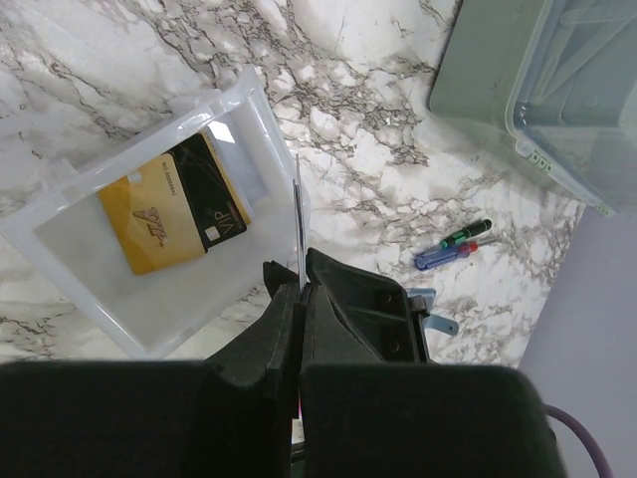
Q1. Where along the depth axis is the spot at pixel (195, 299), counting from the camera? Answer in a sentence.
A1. The spot at pixel (195, 299) appears at a camera distance of 27.4 cm.

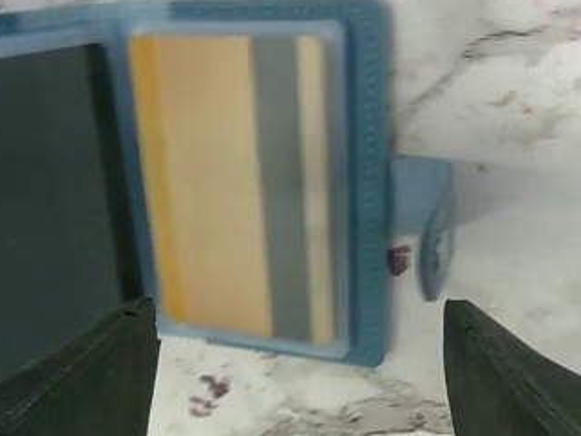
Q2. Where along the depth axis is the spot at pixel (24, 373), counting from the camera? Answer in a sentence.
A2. The spot at pixel (24, 373) appears at a camera distance of 10.6 cm.

